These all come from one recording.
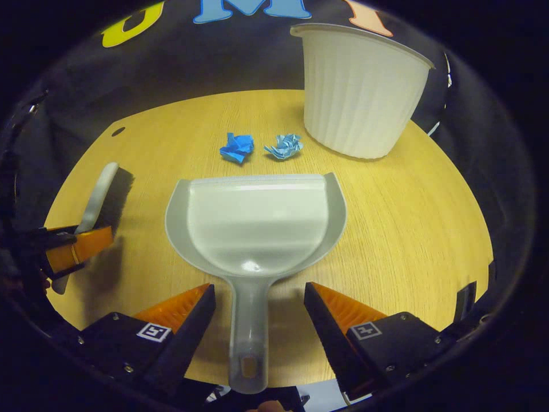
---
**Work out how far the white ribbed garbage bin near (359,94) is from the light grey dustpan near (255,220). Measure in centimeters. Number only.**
23.1

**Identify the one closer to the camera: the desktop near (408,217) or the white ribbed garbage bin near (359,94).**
white ribbed garbage bin

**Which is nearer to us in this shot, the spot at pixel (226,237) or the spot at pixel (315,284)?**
spot at pixel (315,284)

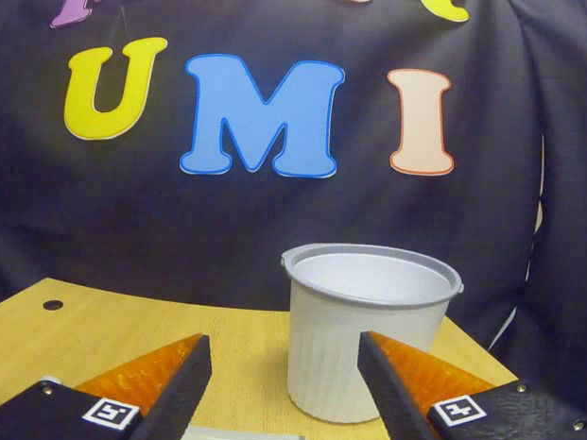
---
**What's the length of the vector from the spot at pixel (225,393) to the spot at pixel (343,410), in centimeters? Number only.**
16.3

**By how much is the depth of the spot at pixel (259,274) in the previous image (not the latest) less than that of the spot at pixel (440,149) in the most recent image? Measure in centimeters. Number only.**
48.7

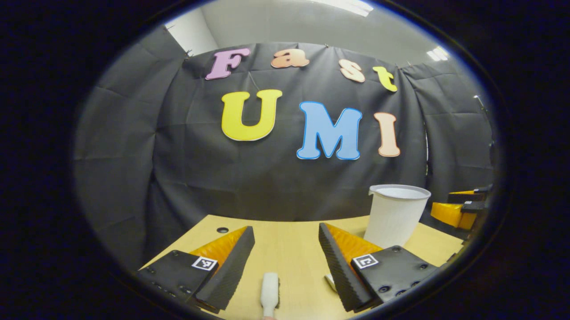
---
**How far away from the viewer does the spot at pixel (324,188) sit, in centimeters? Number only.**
61.2

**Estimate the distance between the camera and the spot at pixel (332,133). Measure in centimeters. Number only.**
59.0

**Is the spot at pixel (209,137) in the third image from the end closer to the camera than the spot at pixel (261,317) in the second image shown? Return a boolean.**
True

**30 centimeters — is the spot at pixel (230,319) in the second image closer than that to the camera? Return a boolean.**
False

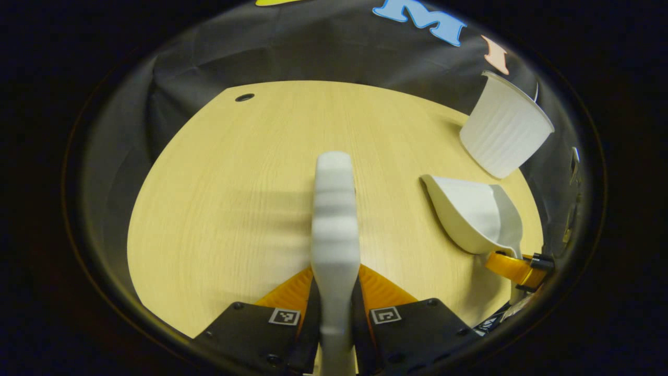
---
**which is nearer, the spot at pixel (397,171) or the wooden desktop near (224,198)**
wooden desktop near (224,198)

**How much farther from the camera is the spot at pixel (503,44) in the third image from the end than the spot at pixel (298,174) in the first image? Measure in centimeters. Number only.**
37.0

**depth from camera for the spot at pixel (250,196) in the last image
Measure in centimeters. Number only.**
18.7

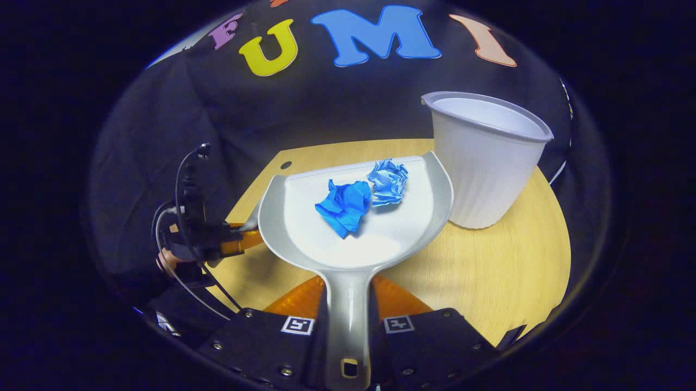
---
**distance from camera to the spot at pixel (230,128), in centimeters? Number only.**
52.8

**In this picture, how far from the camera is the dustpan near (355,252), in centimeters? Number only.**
15.3

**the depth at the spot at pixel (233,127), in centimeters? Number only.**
53.0

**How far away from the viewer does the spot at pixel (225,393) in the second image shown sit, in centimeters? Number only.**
34.2

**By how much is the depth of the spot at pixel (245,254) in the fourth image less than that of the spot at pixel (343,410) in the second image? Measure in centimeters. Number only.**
13.1

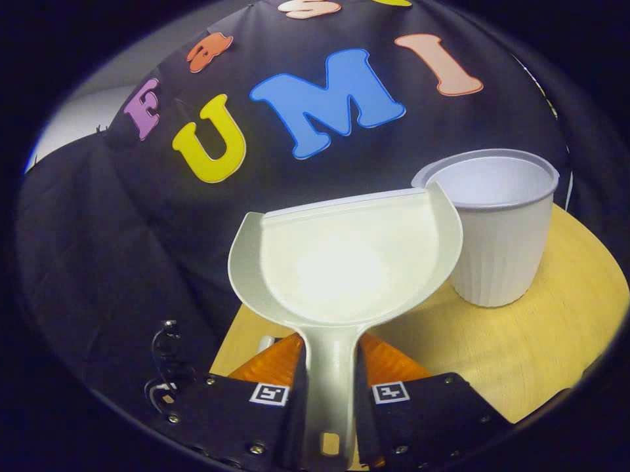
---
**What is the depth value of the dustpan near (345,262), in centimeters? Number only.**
16.6

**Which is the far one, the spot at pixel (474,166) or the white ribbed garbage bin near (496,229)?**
spot at pixel (474,166)

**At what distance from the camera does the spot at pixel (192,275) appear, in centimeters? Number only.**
77.7

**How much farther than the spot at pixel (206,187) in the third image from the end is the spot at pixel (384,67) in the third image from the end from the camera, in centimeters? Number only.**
20.2

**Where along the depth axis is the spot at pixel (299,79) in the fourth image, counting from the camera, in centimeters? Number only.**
43.1

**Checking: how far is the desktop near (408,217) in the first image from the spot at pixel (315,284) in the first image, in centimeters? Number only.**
20.0

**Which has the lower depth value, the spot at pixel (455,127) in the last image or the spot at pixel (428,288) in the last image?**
spot at pixel (428,288) in the last image

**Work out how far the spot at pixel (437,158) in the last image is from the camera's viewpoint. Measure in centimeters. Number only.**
50.0

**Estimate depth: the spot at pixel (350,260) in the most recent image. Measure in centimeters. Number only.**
16.6

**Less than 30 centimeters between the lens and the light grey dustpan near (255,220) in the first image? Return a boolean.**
True

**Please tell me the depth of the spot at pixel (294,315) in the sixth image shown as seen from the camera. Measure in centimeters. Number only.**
15.2

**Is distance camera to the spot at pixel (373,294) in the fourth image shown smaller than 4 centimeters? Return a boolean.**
False

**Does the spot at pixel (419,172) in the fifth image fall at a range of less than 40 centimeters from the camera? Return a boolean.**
True

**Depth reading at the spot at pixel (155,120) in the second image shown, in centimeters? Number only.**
59.9

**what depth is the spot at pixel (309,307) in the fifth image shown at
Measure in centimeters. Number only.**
8.5

